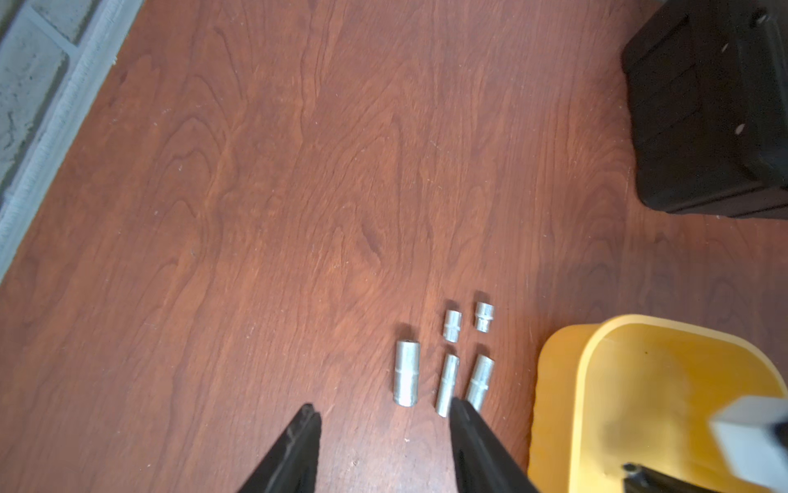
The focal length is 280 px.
Along the line the hand is pointing, how far ahead of the fingertips does the box at (639, 385) lie? Use inches. Digits only.

4.4

How much do the fingers need to go left or right to get in line with the box at (639, 385)? Use inches. Digits only. Positive means right.

9.1

